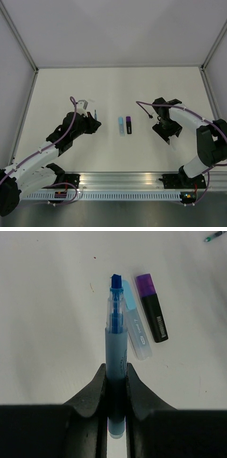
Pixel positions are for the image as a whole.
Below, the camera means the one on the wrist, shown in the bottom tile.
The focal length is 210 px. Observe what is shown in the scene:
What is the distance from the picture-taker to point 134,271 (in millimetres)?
323

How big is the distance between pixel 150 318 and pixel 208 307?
0.15 metres

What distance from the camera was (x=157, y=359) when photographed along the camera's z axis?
1.064 feet

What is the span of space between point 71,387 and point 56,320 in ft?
0.28

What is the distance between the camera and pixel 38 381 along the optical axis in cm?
24.1

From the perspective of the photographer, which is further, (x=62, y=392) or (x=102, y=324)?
(x=102, y=324)

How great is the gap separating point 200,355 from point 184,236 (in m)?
0.23

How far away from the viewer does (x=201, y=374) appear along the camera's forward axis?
1.200 feet

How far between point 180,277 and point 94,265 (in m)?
0.17

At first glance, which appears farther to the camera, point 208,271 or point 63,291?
point 208,271

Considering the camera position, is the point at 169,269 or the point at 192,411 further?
the point at 169,269

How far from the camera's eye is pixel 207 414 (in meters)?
0.03

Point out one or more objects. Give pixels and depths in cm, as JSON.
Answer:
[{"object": "light blue pen", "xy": [115, 335], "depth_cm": 10.4}, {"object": "black-and-purple marker", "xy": [152, 308], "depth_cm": 31.4}, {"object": "bench", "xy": [24, 292], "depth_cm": 24.5}, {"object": "thin green pen", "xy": [219, 233], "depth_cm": 43.4}, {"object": "light blue marker", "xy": [136, 332], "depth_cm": 29.9}]

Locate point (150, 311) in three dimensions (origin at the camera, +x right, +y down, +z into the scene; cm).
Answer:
(5.6, -5.0, 31.4)

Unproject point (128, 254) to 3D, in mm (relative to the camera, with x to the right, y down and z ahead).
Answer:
(24, -139, 322)

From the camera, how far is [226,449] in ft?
0.10

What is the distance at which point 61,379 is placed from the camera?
0.832 feet

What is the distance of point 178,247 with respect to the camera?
37.8 cm
